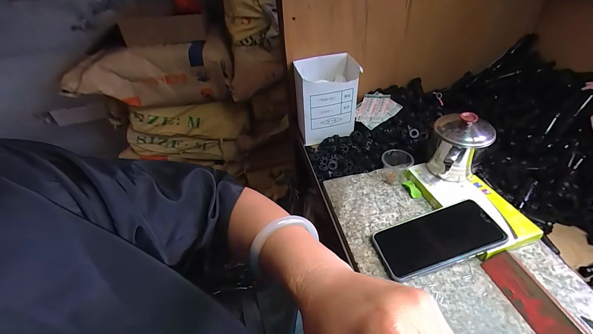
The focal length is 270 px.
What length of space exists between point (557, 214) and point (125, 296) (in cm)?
56.8

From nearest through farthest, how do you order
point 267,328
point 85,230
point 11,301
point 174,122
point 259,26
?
point 11,301 < point 85,230 < point 267,328 < point 259,26 < point 174,122

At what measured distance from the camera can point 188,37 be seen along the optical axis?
37.59 inches

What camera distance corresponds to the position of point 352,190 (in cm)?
47.1

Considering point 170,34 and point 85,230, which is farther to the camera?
point 170,34

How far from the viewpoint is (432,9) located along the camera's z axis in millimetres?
559

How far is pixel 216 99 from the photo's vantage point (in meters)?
1.010

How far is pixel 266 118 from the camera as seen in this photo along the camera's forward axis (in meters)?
1.131

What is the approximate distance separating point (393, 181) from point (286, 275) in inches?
13.28

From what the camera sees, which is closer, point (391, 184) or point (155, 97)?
point (391, 184)

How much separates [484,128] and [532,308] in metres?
0.237

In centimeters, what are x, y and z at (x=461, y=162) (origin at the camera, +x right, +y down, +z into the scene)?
(25.7, -0.7, 41.8)

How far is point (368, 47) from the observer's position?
0.610 m

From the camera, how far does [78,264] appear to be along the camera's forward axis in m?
0.175

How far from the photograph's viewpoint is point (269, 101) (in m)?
1.074

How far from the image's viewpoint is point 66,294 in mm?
168

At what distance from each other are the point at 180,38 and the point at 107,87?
0.981 ft

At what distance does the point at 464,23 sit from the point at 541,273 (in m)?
0.526

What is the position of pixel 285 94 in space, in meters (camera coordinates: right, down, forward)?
(-0.045, -0.289, 1.068)

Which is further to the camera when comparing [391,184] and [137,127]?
[137,127]

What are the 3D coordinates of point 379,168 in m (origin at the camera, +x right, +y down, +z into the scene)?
(0.155, 0.003, 0.504)

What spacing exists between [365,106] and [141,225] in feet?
1.738

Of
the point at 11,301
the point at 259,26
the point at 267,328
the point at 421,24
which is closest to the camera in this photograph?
the point at 11,301
